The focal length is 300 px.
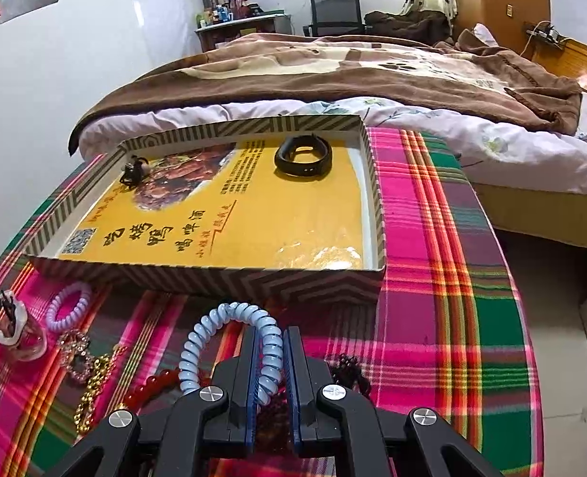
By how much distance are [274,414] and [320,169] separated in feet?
0.705

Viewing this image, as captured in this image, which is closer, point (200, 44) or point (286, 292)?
point (286, 292)

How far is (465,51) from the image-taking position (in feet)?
4.271

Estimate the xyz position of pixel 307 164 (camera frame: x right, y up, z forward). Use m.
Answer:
(0.014, 0.070, 0.272)

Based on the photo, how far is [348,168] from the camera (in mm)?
287

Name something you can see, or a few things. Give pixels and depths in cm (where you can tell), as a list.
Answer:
- box (222, 283): 17.4 cm
- blue coil (218, 323): 13.5 cm
- black band (302, 156)

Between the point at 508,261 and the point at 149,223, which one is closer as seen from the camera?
the point at 149,223

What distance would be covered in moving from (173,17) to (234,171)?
237.7 cm

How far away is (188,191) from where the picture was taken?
28.2 centimetres

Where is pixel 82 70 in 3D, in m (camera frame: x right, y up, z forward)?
(-1.125, 0.977, 1.117)

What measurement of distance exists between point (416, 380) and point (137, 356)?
171 mm

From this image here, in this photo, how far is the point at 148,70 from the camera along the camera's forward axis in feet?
5.348

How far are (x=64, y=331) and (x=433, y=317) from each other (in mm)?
262

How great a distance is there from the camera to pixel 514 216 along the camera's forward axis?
551 mm

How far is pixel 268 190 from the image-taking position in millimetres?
267

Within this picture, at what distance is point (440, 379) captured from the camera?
0.443 feet

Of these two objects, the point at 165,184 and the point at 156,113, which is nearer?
the point at 165,184

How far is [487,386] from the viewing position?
12.5 cm
